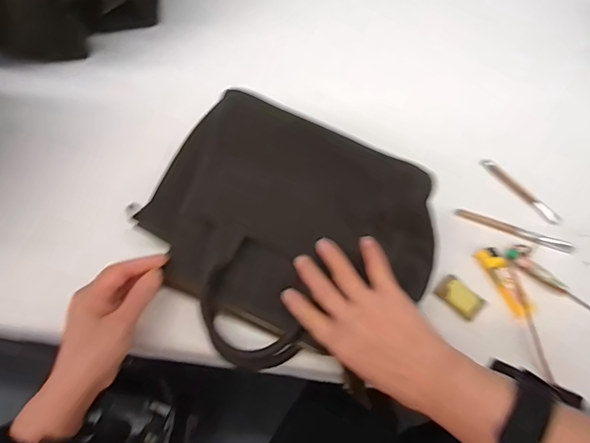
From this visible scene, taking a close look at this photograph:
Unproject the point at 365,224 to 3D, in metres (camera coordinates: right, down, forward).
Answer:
(0.071, 0.003, 0.383)

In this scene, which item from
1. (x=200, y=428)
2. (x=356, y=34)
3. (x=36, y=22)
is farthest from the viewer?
(x=200, y=428)

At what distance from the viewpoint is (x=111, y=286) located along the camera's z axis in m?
0.391

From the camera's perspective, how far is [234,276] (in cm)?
41.1

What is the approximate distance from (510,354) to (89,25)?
686mm

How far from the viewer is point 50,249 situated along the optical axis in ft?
1.838

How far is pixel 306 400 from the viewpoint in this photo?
0.615 m

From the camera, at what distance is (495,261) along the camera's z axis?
413mm

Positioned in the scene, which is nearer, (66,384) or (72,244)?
(66,384)

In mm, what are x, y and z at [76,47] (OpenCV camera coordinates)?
(-324, -259, 603)

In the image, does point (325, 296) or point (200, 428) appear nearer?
point (325, 296)

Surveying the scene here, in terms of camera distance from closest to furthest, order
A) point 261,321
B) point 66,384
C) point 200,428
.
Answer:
point 66,384
point 261,321
point 200,428

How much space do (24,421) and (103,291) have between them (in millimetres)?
116

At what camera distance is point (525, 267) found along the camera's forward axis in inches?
16.12

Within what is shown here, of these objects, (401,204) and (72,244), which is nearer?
(401,204)

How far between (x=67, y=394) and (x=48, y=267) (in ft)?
0.875

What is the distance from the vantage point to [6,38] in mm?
580

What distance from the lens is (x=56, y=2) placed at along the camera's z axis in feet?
1.737

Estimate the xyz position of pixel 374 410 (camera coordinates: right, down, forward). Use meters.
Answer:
(0.123, 0.291, 0.596)

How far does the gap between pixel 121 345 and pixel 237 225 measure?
15.1cm

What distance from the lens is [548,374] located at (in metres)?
0.358

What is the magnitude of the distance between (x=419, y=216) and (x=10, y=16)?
60.1cm

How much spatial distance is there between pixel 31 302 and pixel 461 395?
0.530m
